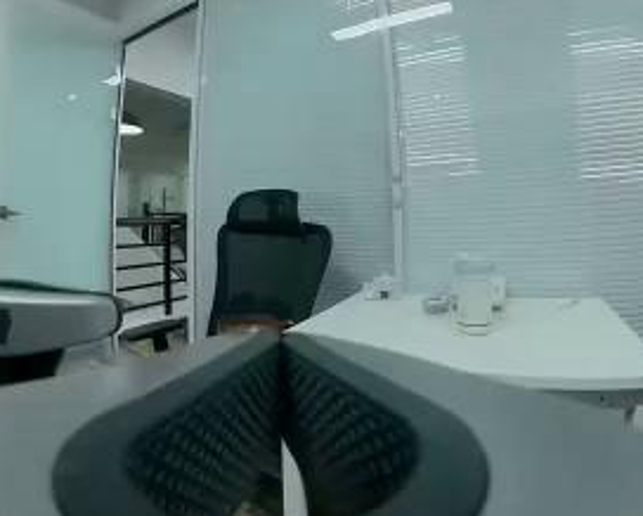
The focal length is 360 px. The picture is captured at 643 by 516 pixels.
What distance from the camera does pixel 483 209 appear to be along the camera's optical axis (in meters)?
1.22

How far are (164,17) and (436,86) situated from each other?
1905mm

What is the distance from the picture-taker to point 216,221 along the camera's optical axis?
1.81 meters

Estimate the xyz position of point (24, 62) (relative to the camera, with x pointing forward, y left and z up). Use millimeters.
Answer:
(1589, 1891, 1127)

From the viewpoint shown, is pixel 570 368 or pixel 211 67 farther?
pixel 211 67

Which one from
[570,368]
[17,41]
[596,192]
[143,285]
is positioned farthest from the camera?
[143,285]

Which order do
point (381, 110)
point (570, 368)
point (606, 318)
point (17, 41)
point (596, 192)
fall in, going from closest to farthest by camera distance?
point (570, 368) < point (606, 318) < point (596, 192) < point (381, 110) < point (17, 41)

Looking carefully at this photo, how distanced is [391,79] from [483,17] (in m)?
0.43

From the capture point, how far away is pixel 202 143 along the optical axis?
1.81 m

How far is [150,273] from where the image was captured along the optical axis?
3247 millimetres

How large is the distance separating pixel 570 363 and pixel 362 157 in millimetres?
1022

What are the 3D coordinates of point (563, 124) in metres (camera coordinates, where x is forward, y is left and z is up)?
(1.040, -0.829, 0.401)

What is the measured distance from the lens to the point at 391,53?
126.9 cm

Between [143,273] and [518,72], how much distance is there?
3276 mm

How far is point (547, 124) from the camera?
3.493 ft

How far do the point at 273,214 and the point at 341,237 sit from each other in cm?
30.9

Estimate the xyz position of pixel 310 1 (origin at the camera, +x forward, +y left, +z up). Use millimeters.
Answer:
(1399, 30, 1194)

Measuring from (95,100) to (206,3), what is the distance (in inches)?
43.61

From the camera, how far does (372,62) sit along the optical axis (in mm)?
1314

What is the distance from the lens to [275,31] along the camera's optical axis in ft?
4.95

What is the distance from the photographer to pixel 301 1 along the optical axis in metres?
1.42

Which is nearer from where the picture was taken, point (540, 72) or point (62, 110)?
point (540, 72)

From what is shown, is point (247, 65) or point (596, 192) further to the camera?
point (247, 65)
